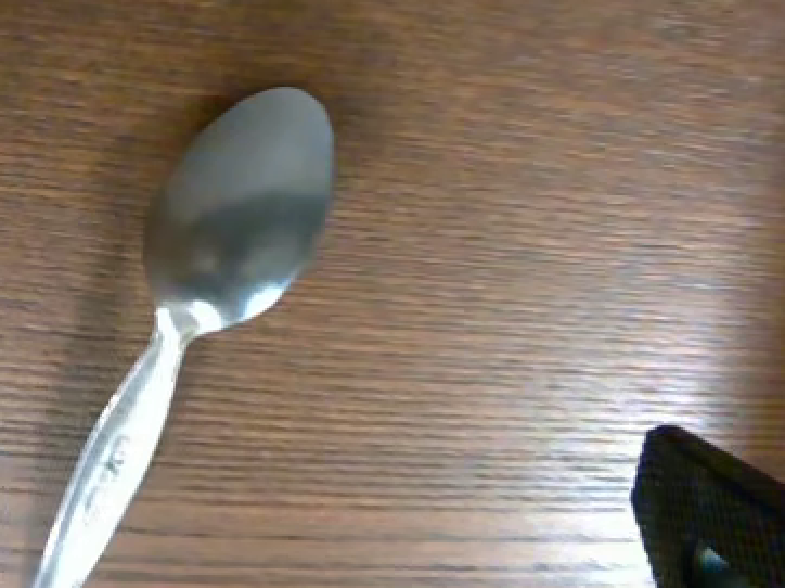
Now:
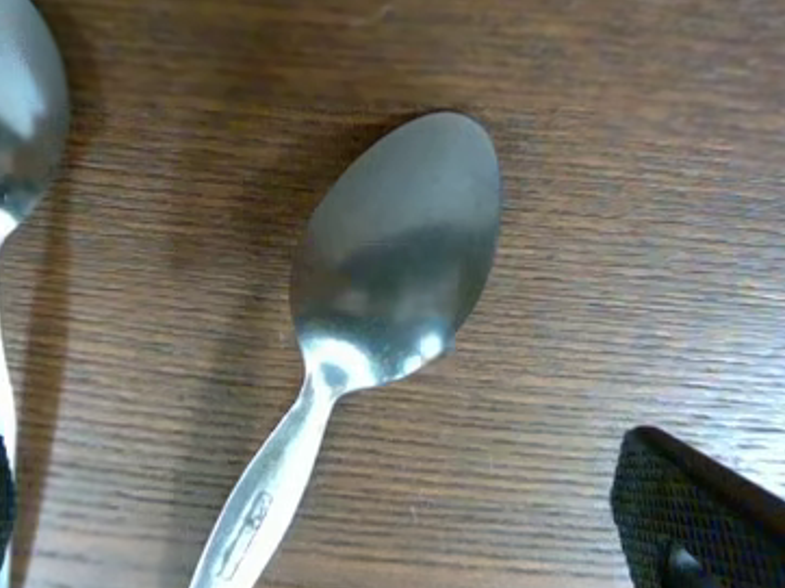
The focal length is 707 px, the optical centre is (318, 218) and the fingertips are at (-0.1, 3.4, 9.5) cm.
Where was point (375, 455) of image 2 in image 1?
[229, 403]
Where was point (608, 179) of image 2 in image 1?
[429, 149]
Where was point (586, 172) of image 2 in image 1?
[410, 143]
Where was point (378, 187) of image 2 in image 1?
[224, 156]
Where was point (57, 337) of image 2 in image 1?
out of view
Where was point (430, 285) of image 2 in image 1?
[270, 246]
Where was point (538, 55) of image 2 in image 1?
[367, 39]
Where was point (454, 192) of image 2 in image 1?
[293, 161]
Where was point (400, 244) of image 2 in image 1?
[244, 208]
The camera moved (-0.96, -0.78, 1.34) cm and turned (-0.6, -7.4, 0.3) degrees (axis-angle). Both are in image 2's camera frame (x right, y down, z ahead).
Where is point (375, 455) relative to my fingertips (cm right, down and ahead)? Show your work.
Same point in image 1: (229, 403)
Lens distortion: small
Corrected for the turn = (229, 403) rotated by (0.6, 7.4, -0.3) degrees = (322, 394)
Disparity in y = 394 - 455 = -61 px
Pixels from centre = 394 - 218 = 176 px
Depth = (focal length * move down - pixels from centre * move ahead) / disparity = (707 * (-0.78) - 176 * 1.34) / (-61) = (-551.46 - 235.84) / (-61) = -787.3 / (-61) = 12.9 cm
Right of the camera = (x - centre x) * depth / focal length = (375 - 318) * 12.9 / 707 = 1.0 cm
Down from the camera = (y - centre y) * depth / focal length = (455 - 218) * 12.9 / 707 = 4.3 cm
Offset = (right, down, depth) - fingertips = (1.0, 4.3, 12.9) - (-0.1, 3.4, 9.5) = (1.1, 0.9, 3.4) cm
Is that point where the fingertips would close? no
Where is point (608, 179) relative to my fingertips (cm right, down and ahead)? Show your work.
Same point in image 1: (429, 149)
Lens distortion: small
Corrected for the turn = (429, 149) rotated by (0.6, 7.4, -0.3) degrees = (525, 139)
Disparity in x = 525 - 608 = -83 px
Pixels from centre = 525 - 318 = 207 px
Depth = (focal length * move right - pixels from centre * move ahead) / disparity = (707 * (-0.96) - 207 * 1.34) / (-83) = (-678.72 - 277.38) / (-83) = -956.1 / (-83) = 11.5 cm
Right of the camera = (x - centre x) * depth / focal length = (608 - 318) * 11.5 / 707 = 4.7 cm
Down from the camera = (y - centre y) * depth / focal length = (179 - 218) * 11.5 / 707 = -0.6 cm
Offset = (right, down, depth) - fingertips = (4.7, -0.6, 11.5) - (-0.1, 3.4, 9.5) = (4.8, -4.0, 2.0) cm
Is that point where the fingertips would close? no
